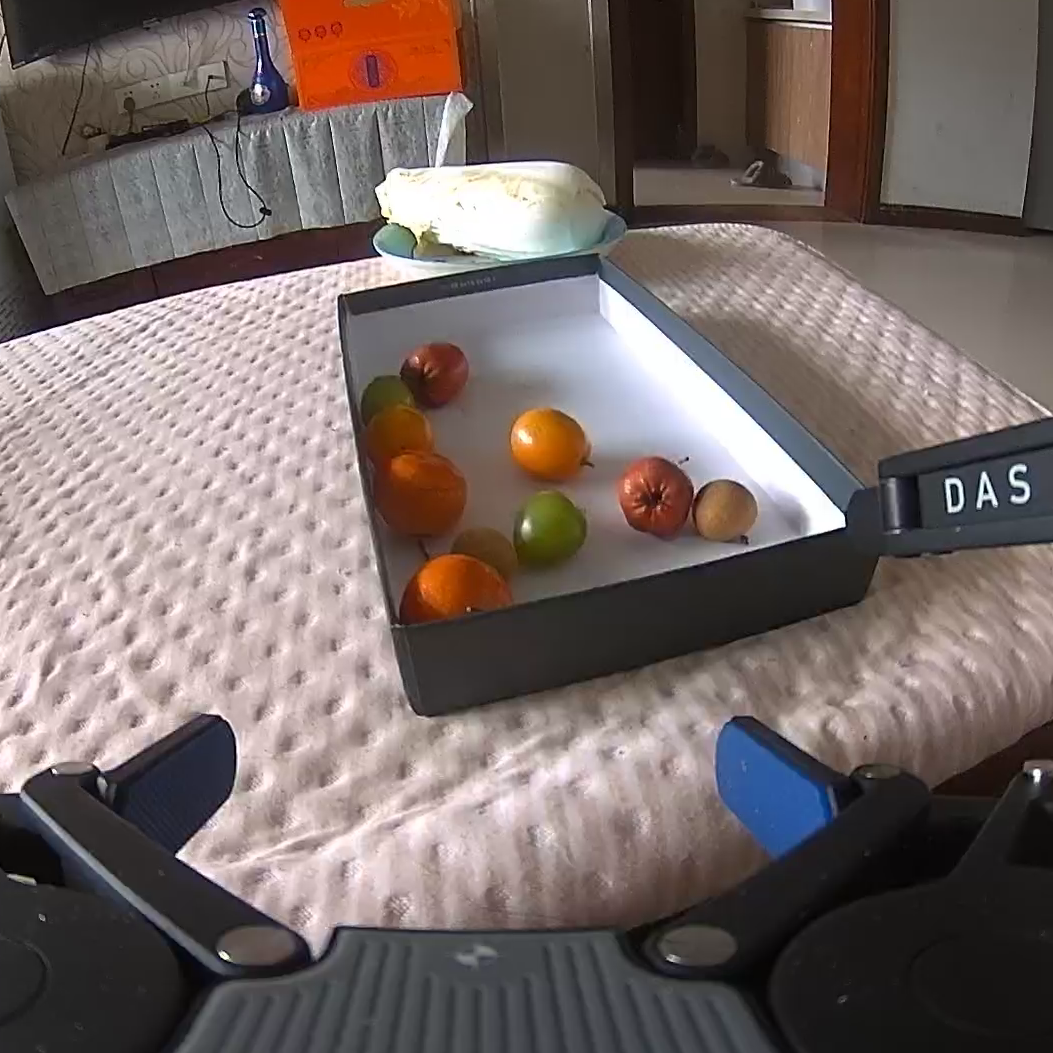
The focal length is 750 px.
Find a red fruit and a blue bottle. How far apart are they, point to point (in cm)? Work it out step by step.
Red fruit: pixel (656, 493), depth: about 29.9 cm
Blue bottle: pixel (267, 95), depth: about 170.9 cm
Offset across the image: about 137.7 cm
Depth offset = 170.9 - 29.9 = 141.0 cm
Distance = sqrt(offset across the image^2 + depth offset^2) = sqrt(137.7^2 + 141.0^2) = 197.1 cm
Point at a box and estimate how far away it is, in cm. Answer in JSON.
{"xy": [372, 28], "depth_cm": 143.6}
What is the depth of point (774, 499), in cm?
31.7
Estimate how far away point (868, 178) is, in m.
2.194
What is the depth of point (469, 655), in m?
0.234
